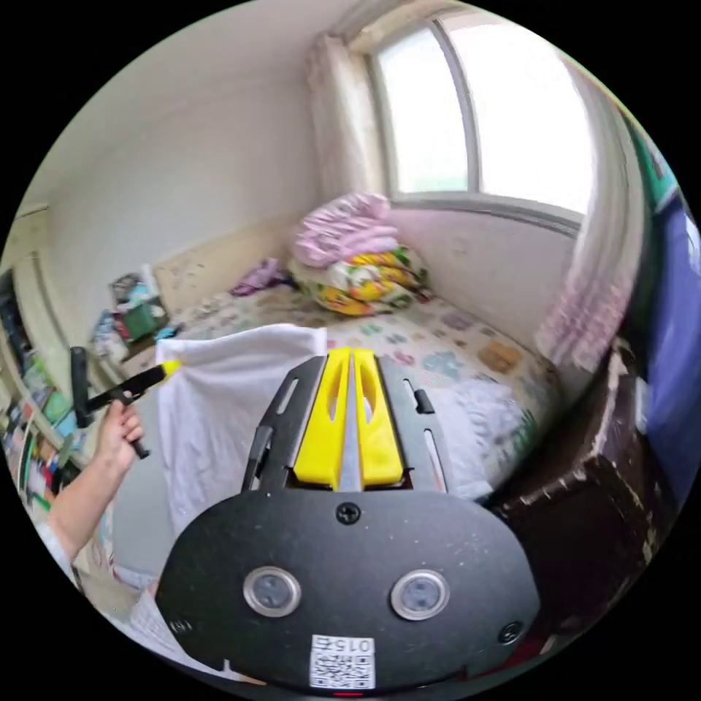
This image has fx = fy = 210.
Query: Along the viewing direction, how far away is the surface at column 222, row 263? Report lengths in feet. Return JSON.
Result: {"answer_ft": 7.1}
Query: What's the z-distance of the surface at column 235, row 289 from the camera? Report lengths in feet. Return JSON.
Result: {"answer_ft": 7.5}
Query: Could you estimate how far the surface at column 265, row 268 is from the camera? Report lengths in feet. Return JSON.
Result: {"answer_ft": 7.4}
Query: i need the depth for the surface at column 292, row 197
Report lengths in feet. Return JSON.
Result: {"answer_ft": 7.0}
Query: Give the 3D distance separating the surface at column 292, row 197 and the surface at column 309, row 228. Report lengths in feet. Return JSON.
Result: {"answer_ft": 5.7}
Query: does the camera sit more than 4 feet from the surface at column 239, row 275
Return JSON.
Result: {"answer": true}
